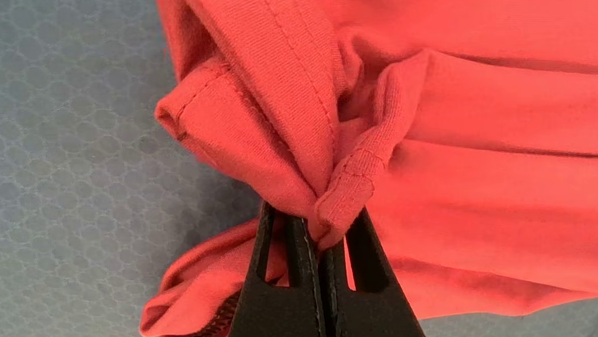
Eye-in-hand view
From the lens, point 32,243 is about 136mm away.
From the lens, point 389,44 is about 122mm away.
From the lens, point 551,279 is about 154mm away.
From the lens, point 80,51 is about 119mm away.
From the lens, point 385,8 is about 123mm away.
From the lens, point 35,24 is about 115mm away.
